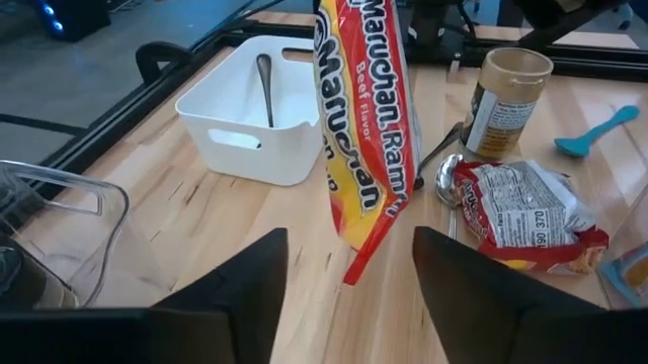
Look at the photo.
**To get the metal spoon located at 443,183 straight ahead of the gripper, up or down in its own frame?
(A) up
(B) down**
B

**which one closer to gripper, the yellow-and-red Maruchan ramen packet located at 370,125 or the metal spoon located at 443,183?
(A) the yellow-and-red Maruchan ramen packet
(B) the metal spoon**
A

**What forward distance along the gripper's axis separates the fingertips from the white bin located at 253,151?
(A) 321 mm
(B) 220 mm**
B

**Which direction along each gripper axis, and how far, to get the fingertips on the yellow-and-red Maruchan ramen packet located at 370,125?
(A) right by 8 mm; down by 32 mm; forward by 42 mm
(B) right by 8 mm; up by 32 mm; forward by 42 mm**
B

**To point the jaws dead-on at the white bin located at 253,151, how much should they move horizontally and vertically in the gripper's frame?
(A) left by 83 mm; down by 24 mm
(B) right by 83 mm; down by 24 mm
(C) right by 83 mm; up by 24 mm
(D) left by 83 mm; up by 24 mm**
A

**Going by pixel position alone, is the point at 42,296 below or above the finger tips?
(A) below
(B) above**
A

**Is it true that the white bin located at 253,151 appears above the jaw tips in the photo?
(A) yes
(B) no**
A

